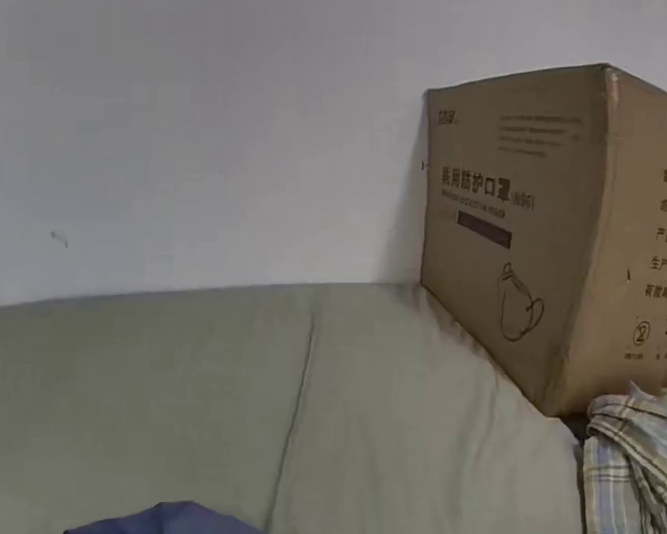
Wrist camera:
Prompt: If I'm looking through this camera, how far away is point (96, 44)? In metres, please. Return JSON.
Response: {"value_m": 0.830}

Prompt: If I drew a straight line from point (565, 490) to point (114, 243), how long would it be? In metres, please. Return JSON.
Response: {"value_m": 1.031}

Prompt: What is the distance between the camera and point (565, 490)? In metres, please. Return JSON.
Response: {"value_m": 0.429}

